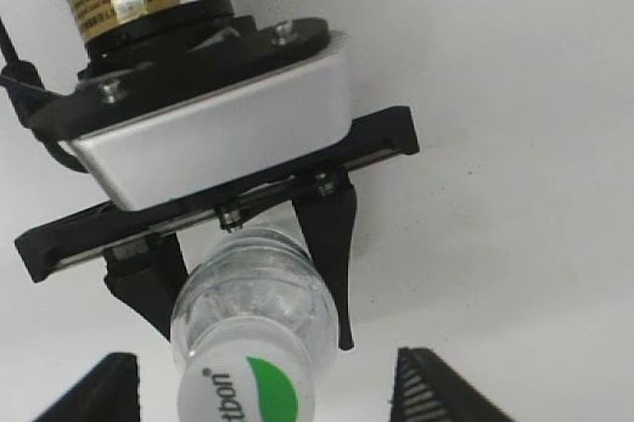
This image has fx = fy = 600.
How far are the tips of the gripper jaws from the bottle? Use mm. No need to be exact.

18 mm

